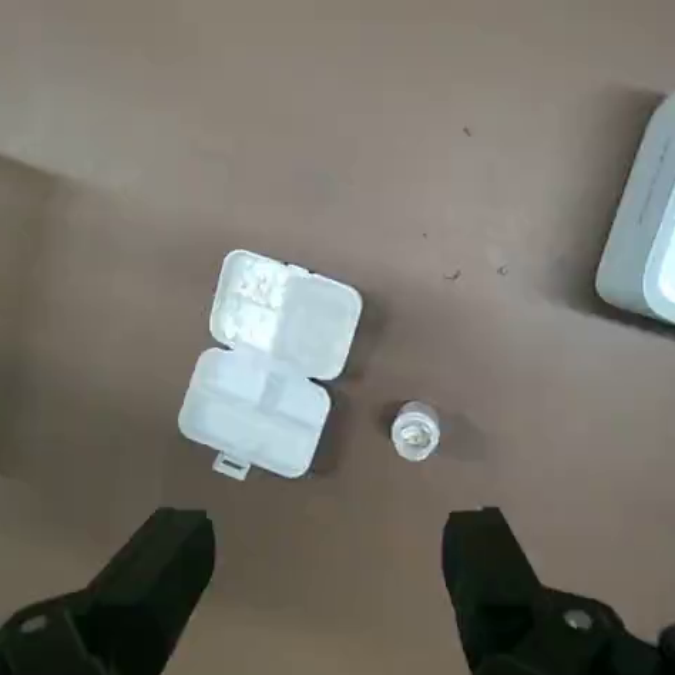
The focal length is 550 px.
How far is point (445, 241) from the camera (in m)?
0.405
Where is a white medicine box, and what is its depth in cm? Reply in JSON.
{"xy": [282, 319], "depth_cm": 41.4}
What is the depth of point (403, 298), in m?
0.415
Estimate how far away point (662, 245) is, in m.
0.275
